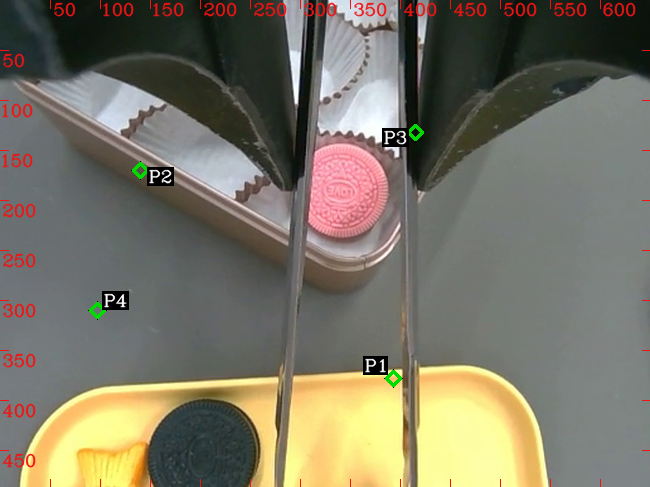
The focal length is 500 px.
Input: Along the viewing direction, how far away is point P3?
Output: About 12.6 cm from the camera.
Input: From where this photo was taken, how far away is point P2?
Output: I'd say 22.4 cm.
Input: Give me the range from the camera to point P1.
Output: About 22.7 cm.
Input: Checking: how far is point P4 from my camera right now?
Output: About 23.6 cm.
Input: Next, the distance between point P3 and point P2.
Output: Best guess: 14.4 cm.
